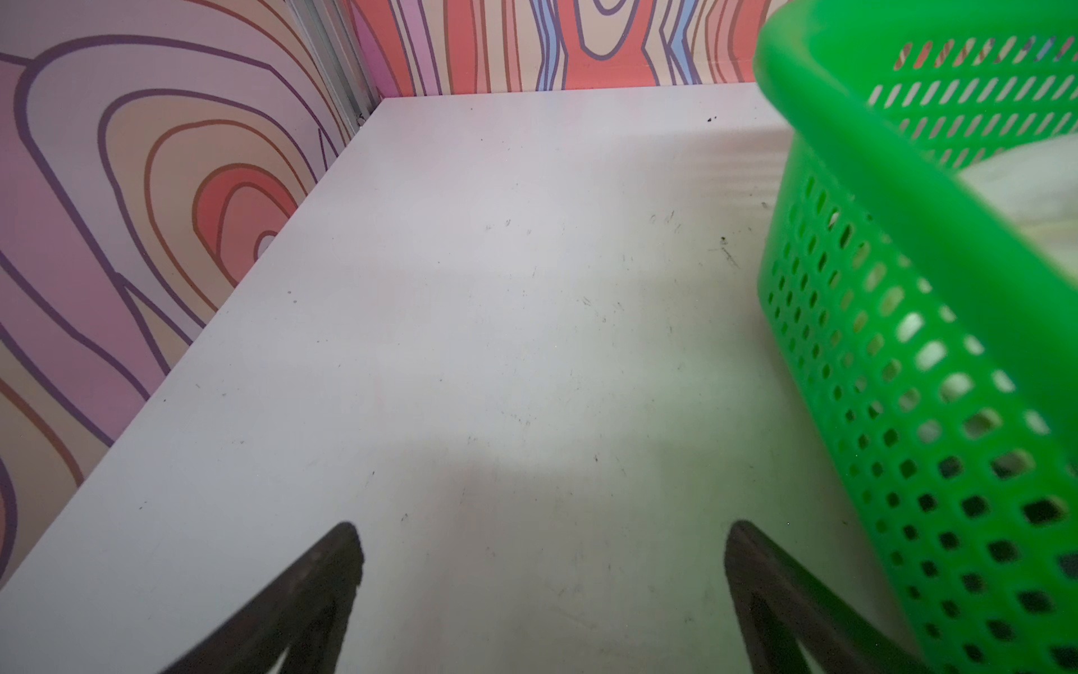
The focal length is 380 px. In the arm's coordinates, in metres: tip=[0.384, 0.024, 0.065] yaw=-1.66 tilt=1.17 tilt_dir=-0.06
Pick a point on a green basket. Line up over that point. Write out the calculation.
Green basket: pixel (922, 317)
Where the gripper would land: (551, 584)
Offset right in the picture ≈ 0.100 m
Offset up in the picture ≈ 0.041 m
Picture right, in the arm's axes = (cos(yaw), sin(yaw)) = (cos(-1.66), sin(-1.66)) = (-0.089, -0.996)
Picture up, in the arm's axes = (-sin(yaw), cos(yaw)) = (0.996, -0.089)
Move = offset right × picture right + offset up × picture up = 0.100 × (-0.089, -0.996) + 0.041 × (0.996, -0.089) = (0.032, -0.103) m
Target = tip + move = (0.384, 0.024) + (0.032, -0.103) = (0.416, -0.079) m
Length of the move = √(0.032² + (-0.103)²) = 0.108 m
Lined up before the move (within 0.02 m)? 0.108 ≥ 0.02, so no
